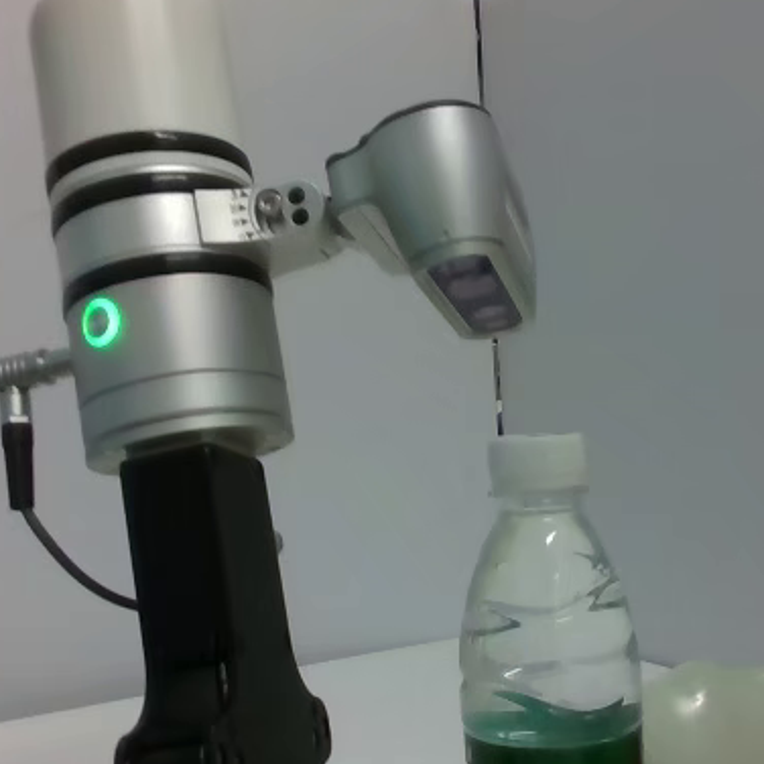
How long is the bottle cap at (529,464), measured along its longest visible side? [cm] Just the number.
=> 3.1
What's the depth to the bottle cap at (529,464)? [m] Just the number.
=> 0.392
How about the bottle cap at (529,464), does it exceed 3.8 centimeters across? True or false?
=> False.
